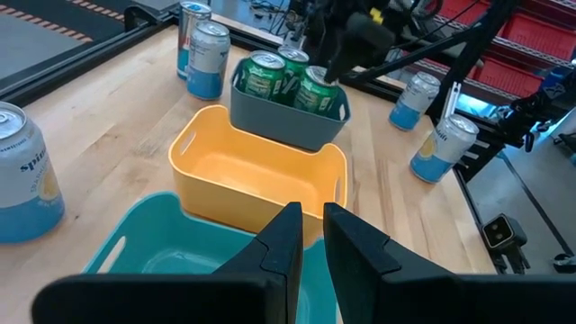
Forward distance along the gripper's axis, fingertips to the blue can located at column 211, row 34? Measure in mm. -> 413 millimeters along the approach axis.
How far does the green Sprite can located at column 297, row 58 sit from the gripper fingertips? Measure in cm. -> approx 42.1 centimeters
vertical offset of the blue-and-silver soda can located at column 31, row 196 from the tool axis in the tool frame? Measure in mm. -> You'd move 56 millimeters down.
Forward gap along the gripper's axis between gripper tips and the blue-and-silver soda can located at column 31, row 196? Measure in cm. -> Around 12.8 centimeters to go.
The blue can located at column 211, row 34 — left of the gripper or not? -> yes
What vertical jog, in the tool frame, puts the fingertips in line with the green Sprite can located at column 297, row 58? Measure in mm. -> You'd move 55 millimeters up.
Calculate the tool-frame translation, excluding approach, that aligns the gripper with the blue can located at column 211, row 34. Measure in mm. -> The gripper should go 139 millimeters left and 93 millimeters up.
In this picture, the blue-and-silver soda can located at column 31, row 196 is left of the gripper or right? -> That's left.
